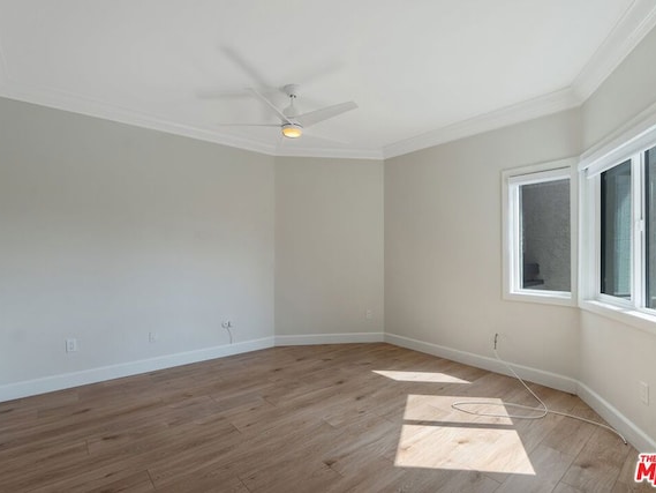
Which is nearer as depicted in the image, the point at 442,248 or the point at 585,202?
the point at 585,202

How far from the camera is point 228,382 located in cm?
329

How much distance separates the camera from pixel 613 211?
108 inches

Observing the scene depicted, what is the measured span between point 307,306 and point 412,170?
2214 mm

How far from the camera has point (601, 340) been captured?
105 inches

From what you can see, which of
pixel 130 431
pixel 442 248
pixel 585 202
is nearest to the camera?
pixel 130 431

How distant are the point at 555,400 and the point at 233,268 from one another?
344 centimetres

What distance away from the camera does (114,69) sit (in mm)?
2653

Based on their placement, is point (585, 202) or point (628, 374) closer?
point (628, 374)

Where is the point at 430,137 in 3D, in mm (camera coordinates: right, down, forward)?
(1201, -1272, 4118)

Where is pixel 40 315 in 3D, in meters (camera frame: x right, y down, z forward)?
(-2.50, 0.60, 2.98)

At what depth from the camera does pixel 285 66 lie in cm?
260

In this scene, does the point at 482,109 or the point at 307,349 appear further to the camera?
the point at 307,349

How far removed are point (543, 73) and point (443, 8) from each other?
1261 mm

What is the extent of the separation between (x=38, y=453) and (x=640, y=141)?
4.24 metres

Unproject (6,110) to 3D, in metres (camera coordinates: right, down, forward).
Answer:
(-2.69, -1.14, 2.86)

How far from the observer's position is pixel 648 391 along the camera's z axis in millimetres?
2117

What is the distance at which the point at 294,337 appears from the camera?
458 centimetres

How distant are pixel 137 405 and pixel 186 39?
2755 mm

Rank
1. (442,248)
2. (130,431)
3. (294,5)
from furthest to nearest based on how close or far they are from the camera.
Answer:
(442,248), (130,431), (294,5)

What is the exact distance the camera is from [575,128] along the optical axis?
304 centimetres

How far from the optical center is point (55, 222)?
10.0ft

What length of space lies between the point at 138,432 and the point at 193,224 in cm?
216
